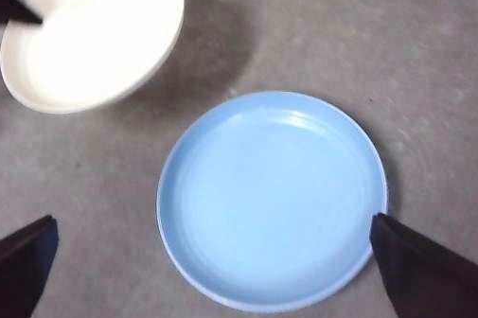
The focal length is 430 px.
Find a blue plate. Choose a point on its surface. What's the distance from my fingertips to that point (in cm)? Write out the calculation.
Where the fingertips would meet: pixel (217, 227), depth ≈ 12.3 cm
Blue plate: pixel (273, 188), depth ≈ 39.2 cm
Ahead = object depth − fingertip depth = 39.2 − 12.3 = 26.9 cm
Right of the fingertips ≈ 5.3 cm
Down from the fingertips ≈ 2.9 cm
Distance = √(ahead² + right² + down²) = √(26.9² + 5.3² + 2.9²) = 27.6 cm
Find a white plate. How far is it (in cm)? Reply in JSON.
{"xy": [110, 3], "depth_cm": 46.5}
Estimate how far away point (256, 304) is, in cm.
33.2
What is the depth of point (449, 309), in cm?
8.8
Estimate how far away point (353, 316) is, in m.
0.330
